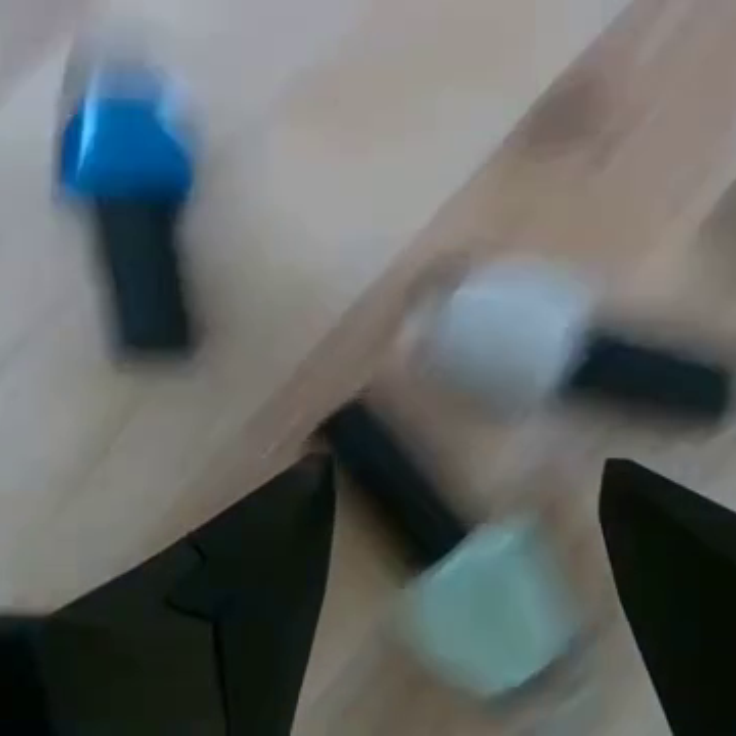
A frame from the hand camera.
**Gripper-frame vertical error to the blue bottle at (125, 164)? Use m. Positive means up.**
0.049

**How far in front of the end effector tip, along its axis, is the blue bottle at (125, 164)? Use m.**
0.032

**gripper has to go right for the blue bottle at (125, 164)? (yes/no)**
no

